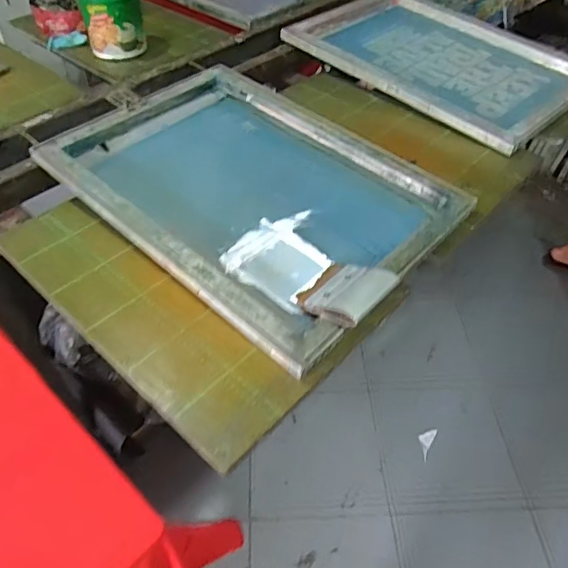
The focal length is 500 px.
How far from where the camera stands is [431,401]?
1.714m

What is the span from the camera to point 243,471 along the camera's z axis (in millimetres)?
1521

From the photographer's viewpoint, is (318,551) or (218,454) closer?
(218,454)

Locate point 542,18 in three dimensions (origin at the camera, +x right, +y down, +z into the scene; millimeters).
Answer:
(1046, -1075, 2032)

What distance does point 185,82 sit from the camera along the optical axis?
3.658 feet

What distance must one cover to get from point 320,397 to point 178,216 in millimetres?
1031

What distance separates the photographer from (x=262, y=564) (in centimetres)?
136.8

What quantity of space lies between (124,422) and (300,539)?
23.29 inches

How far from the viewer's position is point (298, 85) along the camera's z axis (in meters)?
1.235

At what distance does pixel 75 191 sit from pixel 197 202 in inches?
9.08

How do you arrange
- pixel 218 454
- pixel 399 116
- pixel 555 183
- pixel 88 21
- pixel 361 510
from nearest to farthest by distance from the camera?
pixel 218 454, pixel 399 116, pixel 88 21, pixel 361 510, pixel 555 183

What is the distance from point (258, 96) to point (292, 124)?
122 millimetres

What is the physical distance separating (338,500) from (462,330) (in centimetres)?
78.2

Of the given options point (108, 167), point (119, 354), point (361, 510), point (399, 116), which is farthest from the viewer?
point (361, 510)

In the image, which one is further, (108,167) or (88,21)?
(88,21)

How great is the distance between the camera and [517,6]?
1.953m

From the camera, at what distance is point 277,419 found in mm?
643

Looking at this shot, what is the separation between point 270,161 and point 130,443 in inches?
29.00

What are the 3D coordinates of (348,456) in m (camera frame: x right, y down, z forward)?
(0.203, 0.542, 1.583)

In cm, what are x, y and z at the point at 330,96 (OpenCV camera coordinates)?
(11.1, -44.3, 118.5)

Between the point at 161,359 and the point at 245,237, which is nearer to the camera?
the point at 161,359

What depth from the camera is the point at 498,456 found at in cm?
157.6

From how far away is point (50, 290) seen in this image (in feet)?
2.715
